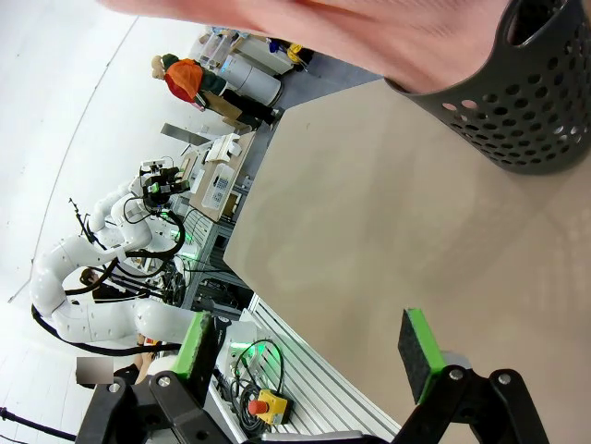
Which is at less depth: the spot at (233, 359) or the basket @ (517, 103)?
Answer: the basket @ (517, 103)
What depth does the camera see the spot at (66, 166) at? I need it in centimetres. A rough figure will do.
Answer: 282 cm
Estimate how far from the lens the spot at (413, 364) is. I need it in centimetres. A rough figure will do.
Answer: 12 cm
